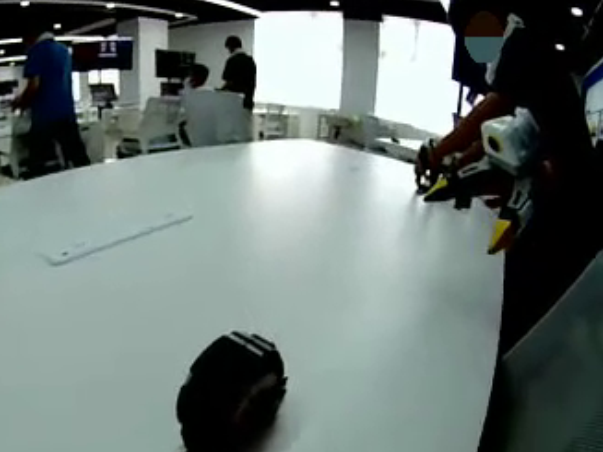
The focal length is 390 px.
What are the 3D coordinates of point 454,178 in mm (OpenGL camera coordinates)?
(230, 79, -553)

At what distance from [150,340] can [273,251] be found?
298 mm

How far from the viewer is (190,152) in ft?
4.850

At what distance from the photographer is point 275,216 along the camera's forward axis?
0.810 metres

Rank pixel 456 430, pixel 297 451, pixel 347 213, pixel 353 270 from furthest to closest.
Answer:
pixel 347 213 > pixel 353 270 > pixel 456 430 > pixel 297 451

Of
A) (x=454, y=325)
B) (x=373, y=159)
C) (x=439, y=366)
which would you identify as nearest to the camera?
(x=439, y=366)

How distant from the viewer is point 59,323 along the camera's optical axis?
36.6 cm

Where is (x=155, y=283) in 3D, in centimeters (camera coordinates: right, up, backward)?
(-18.9, -7.3, -48.2)

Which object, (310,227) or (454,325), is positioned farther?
(310,227)

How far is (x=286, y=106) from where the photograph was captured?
19.957 feet

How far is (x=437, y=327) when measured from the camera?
496mm

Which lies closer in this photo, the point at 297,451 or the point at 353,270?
the point at 297,451

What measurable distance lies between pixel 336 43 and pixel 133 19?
3465 mm

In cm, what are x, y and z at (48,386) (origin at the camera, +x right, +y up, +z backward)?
(-22.3, -13.9, -27.6)

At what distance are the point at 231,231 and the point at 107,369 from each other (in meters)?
0.404

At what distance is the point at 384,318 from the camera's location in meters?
0.492

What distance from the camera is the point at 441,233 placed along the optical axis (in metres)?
0.912

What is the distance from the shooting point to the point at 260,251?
0.630 meters

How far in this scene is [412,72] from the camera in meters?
5.507

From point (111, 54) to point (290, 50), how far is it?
3.276m

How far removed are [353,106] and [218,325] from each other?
238.15 inches

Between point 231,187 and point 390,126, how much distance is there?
4349 millimetres

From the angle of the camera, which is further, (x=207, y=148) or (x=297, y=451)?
(x=207, y=148)
